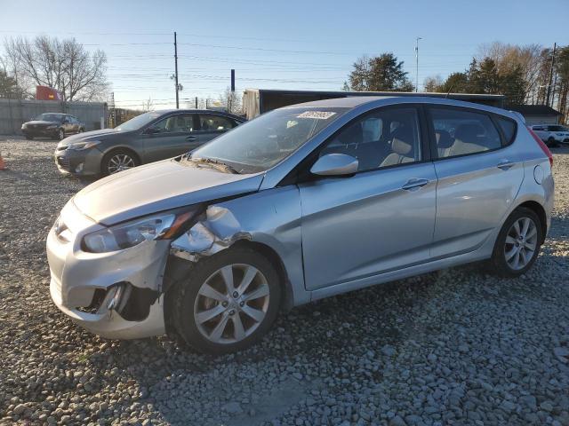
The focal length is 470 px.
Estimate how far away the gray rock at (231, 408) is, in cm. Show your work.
Edges: (222, 408), (242, 408)
Physical size ≈ 10.6 cm
Apparent size = 242 − 222 = 20 px
Distance = focal length × physical size / apparent size = 470 × 10.6 / 20 = 249.1 cm
